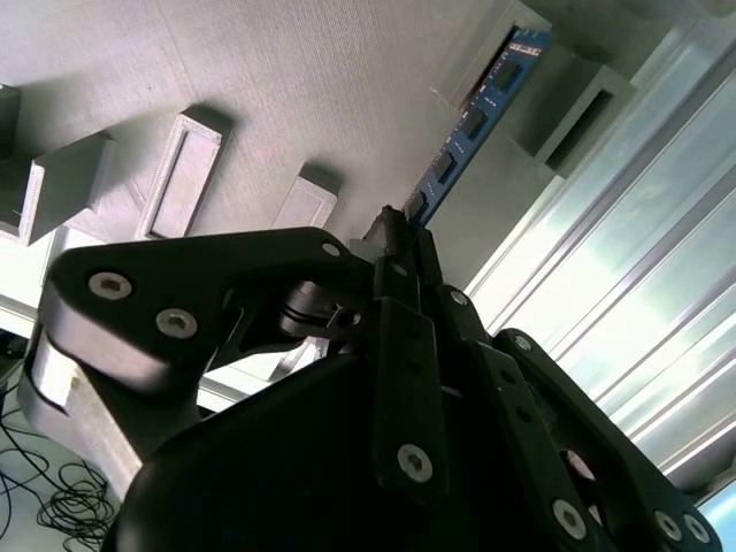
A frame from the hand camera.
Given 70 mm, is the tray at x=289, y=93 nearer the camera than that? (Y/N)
N
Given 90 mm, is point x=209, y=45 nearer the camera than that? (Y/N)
N
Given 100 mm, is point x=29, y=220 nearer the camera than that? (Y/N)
N
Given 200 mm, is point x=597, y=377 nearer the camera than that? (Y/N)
N
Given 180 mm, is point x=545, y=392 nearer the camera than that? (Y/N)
Y
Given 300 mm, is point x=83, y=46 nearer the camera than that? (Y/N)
Y
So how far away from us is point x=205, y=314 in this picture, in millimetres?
around 77 mm
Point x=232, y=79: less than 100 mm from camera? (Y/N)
N
